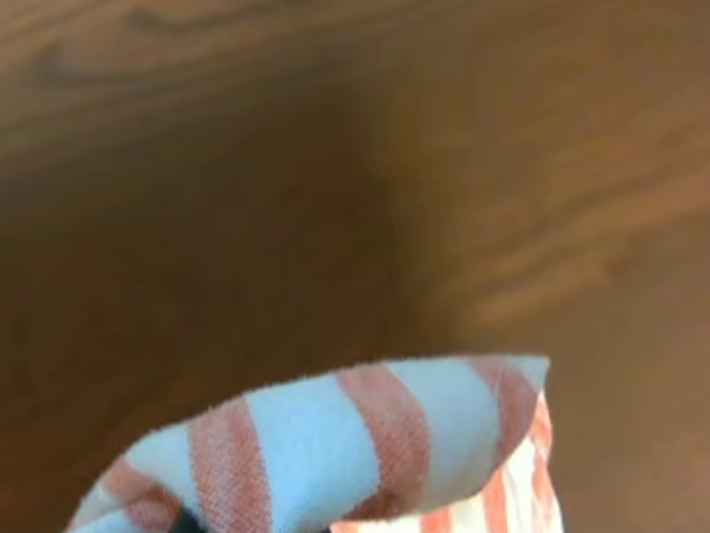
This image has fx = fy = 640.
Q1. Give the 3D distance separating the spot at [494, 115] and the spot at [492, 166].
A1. Around 3.4 cm.

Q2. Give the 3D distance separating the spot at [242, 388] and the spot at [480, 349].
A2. Around 14.4 cm.

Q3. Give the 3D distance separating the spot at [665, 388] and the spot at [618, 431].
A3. Around 3.7 cm.

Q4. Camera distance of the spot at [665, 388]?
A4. Around 39.8 cm.

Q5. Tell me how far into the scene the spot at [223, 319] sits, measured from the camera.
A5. Around 38.8 cm.

